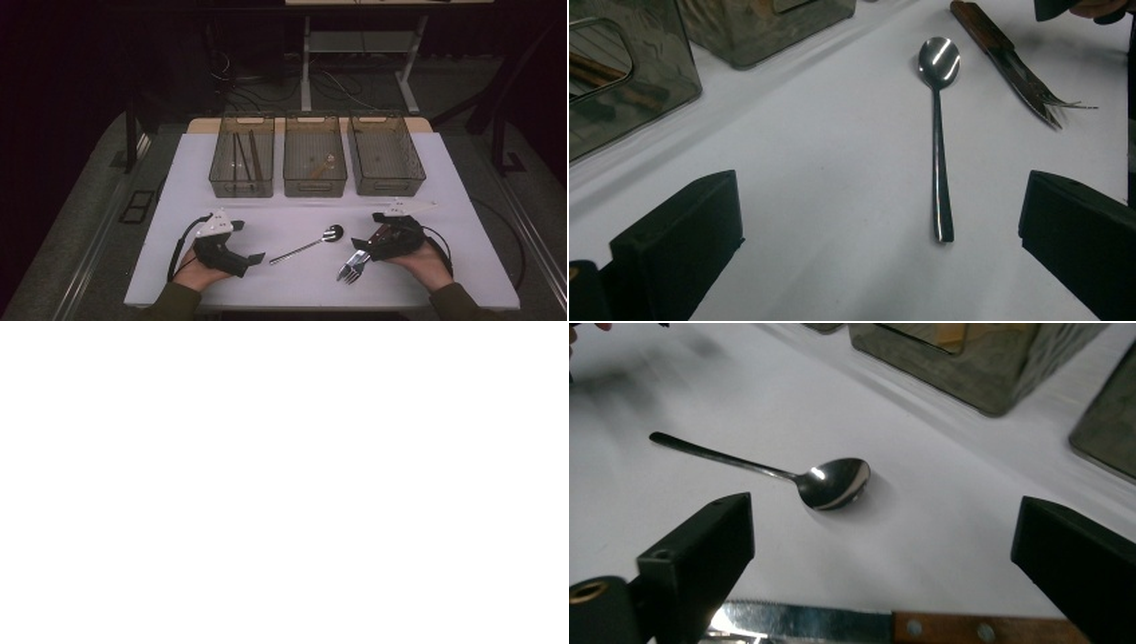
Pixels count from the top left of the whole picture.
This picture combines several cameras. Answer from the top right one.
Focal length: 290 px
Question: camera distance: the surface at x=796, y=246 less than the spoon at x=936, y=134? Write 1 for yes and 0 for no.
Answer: 1

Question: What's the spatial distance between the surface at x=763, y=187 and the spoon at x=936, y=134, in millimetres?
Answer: Roughly 118 millimetres

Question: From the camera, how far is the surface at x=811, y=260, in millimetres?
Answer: Roughly 135 millimetres

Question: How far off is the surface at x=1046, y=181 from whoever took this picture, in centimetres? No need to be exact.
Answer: Roughly 8 centimetres

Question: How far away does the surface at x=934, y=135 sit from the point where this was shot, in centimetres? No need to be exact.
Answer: Roughly 20 centimetres

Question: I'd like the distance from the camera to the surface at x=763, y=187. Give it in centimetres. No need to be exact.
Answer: Roughly 16 centimetres

